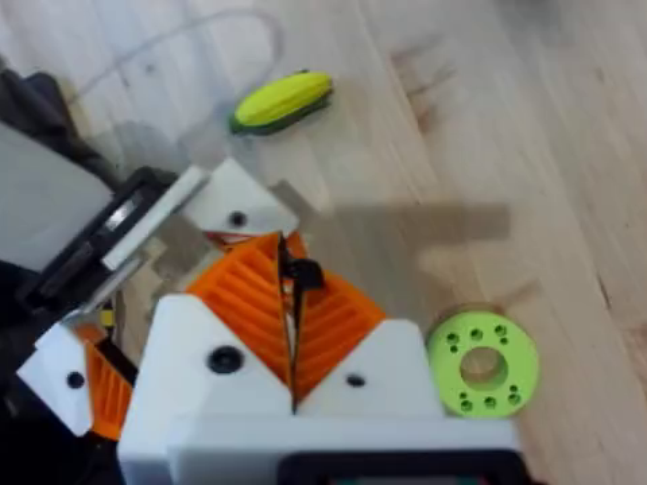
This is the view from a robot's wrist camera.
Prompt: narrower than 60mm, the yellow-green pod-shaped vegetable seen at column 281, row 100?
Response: yes

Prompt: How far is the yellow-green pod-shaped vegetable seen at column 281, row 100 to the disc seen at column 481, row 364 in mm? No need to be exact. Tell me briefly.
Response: Just about 279mm.

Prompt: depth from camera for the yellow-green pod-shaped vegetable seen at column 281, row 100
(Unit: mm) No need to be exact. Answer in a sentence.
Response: I'd estimate 401mm.

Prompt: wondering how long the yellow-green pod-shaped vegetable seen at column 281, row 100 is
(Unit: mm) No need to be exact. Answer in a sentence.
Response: I'd guess 93mm.

